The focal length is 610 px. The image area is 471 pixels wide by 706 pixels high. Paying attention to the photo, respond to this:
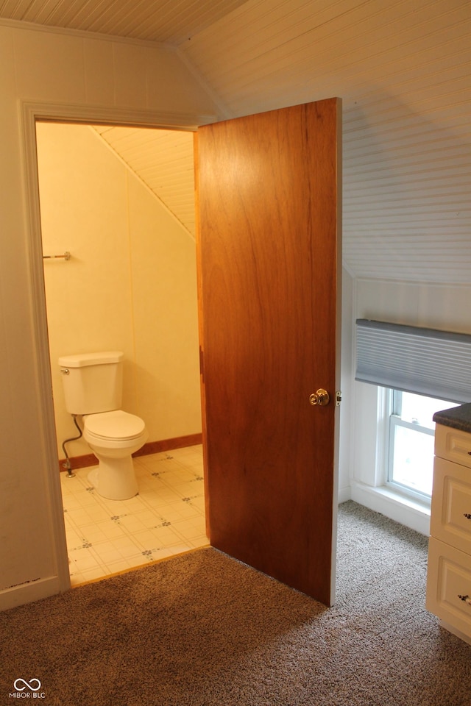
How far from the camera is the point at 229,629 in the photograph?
2184mm

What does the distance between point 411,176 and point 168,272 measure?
6.75 ft

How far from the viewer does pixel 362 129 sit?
209 cm

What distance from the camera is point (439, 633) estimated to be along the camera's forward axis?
215 cm

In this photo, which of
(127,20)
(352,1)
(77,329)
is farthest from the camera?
(77,329)

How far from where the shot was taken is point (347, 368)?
3094 millimetres

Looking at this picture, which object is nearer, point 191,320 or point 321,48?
point 321,48

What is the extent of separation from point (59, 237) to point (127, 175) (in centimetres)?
55

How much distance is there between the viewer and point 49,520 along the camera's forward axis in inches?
95.3

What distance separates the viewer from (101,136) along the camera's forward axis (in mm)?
3508

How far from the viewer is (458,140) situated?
184 cm

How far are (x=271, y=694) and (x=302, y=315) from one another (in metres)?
1.24

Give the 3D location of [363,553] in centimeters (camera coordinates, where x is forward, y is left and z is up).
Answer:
(269, -57, -89)

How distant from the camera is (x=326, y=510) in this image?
2.25 meters

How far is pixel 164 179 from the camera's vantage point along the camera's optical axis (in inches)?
136

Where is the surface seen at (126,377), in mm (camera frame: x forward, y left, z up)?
(3850, 690, -157)

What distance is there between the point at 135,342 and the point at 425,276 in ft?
6.34

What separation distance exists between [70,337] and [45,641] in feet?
6.12

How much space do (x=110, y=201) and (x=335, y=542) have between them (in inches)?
94.0

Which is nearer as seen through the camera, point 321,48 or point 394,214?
point 321,48

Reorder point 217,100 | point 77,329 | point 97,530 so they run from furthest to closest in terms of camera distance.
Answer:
point 77,329 → point 97,530 → point 217,100

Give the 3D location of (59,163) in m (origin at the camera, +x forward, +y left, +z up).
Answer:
(3.44, 1.00, 1.07)

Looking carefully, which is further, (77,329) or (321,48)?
(77,329)
